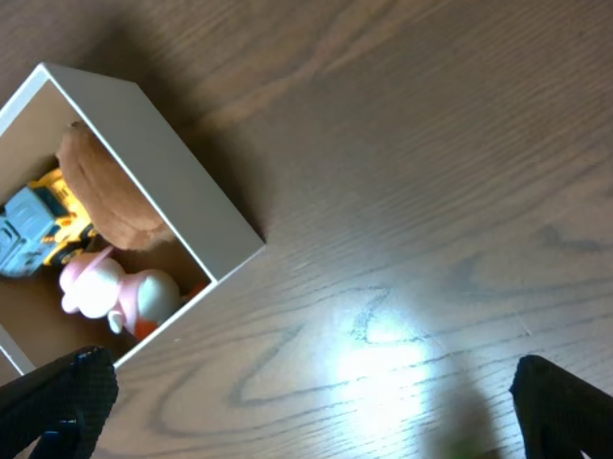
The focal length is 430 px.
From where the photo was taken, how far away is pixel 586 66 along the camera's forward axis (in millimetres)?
295

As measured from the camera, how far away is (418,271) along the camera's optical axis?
34.9cm

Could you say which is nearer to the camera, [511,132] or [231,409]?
[511,132]

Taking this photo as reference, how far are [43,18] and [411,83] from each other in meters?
0.332

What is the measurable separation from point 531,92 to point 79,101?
0.317 m

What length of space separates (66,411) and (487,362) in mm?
343

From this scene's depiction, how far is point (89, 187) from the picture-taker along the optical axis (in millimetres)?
311

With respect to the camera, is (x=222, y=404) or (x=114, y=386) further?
(x=222, y=404)

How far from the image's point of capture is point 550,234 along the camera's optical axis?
0.321m

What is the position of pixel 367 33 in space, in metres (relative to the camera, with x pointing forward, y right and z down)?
(0.324, 0.047, -0.151)

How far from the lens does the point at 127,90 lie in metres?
0.351

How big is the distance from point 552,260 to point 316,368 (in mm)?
216

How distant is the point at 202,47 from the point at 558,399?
35.8cm

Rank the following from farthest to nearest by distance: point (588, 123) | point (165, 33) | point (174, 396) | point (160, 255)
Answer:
point (174, 396)
point (160, 255)
point (165, 33)
point (588, 123)

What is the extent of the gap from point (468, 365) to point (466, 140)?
185 millimetres

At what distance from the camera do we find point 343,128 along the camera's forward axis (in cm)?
34.2

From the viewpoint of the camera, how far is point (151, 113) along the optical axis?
0.358m

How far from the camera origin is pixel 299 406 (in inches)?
15.64

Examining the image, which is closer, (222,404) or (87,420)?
(87,420)

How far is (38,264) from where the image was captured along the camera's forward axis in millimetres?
378

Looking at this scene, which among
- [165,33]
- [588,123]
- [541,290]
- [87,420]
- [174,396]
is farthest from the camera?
[174,396]

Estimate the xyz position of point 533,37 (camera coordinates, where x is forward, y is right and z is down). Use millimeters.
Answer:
(299, 163, -138)

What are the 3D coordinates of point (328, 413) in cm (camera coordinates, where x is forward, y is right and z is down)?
(39.2, 2.0, 17.1)
